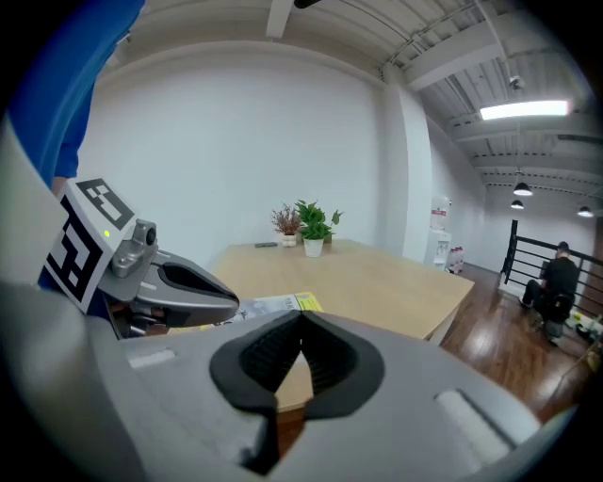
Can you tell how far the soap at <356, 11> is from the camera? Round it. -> I can't spot any soap.
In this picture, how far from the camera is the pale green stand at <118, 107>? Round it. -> I don't see any pale green stand in this image.
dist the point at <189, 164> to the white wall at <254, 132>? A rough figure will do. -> 544 millimeters
